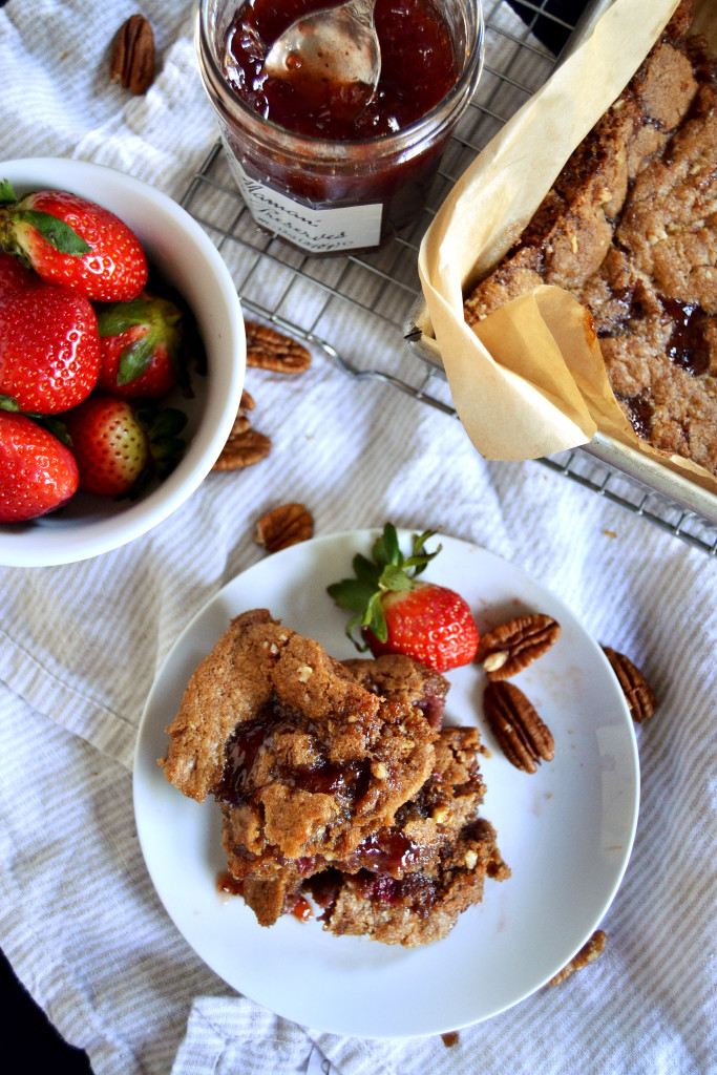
Q: How wide does the blondie bar on plate at pixel 334,784 measure, in metres? Roughly is fine. Digits only.
A: 0.10
Q: Before I pick it up, is the pale unripe strawberry at pixel 106,445 wider than 0.014 m? True or false?
A: True.
Q: Compute the norm of the vector from the strawberry with green stem at pixel 406,607 to the white ceramic plate at pixel 522,806. [metres] Roughly is fine. Digits only.
A: 0.09
